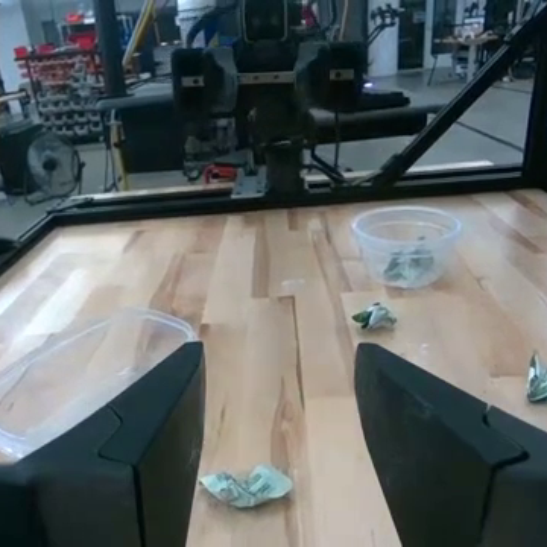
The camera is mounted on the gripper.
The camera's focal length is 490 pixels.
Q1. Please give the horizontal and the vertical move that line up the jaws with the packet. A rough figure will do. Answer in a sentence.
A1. You'd go 0 centimeters to the left and 15 centimeters down.

